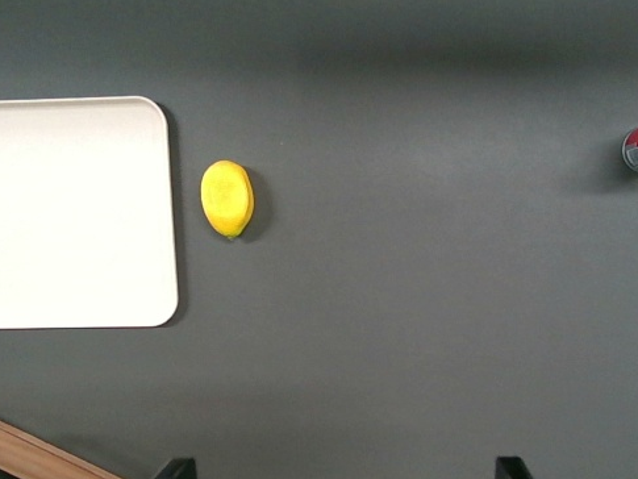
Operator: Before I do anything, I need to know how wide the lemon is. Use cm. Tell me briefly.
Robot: 5.6 cm or so.
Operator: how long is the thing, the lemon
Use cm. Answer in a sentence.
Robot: It's 8.4 cm long.
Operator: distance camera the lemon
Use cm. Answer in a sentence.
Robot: It's 55.6 cm away.
